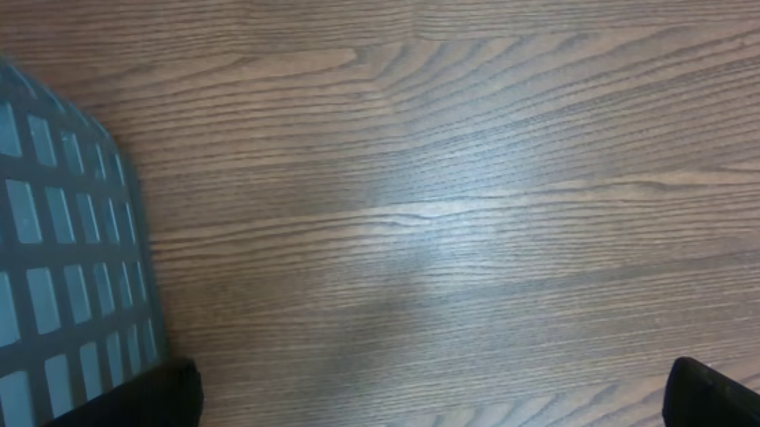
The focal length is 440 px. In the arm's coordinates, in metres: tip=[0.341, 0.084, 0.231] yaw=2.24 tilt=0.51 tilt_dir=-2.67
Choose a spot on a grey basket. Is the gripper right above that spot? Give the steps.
Grey basket: pixel (75, 313)
Going straight down, the gripper lands at: (388, 285)
Offset right in the image: about -0.146 m
Offset up in the image: about -0.002 m
Image right, in the arm's axes = (cos(yaw), sin(yaw)) = (cos(2.24), sin(2.24)) = (-0.620, 0.784)
Image up, in the arm's axes = (-sin(yaw), cos(yaw)) = (-0.784, -0.620)
Move = offset right * image right + offset up * image up = -0.146 * (-0.620, 0.784) + (-0.002) * (-0.784, -0.620) = (0.092, -0.113) m
Goal = tip + move = (0.341, 0.084) + (0.092, -0.113) = (0.433, -0.029) m
Length of the move = sqrt(0.092^2 + (-0.113)^2) = 0.146 m
Lined up (within 0.02 m)? 0.146 >= 0.02, so no
